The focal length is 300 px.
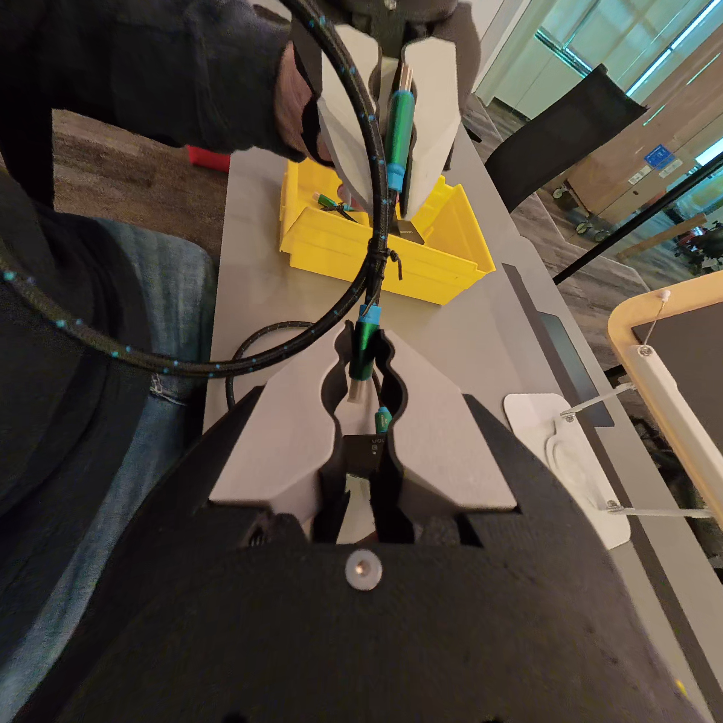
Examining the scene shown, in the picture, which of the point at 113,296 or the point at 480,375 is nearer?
the point at 113,296

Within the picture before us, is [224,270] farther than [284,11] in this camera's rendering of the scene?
No

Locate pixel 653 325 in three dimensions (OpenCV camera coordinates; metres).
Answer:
(0.342, -0.042, 0.355)

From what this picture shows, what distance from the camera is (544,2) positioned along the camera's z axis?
3.514 m

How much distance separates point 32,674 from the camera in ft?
0.664

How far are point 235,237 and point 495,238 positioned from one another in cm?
62.3

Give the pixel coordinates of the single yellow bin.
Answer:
[391,270]

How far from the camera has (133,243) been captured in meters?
0.335

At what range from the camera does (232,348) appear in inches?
12.88

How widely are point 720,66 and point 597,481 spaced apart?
13.416 feet

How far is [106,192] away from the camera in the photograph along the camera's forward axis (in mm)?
1139

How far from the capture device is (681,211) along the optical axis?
15.686 feet

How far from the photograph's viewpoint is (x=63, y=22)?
0.713ft

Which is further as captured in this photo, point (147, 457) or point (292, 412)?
point (147, 457)

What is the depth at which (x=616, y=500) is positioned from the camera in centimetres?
46.2

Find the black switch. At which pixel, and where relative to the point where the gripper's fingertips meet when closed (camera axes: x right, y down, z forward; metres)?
[362,450], offset (0.000, 0.102, 0.147)

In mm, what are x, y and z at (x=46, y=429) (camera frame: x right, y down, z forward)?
(-192, 41, 184)

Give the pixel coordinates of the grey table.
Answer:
(273, 273)

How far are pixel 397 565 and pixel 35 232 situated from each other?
0.932 ft

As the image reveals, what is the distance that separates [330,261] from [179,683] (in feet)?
1.342
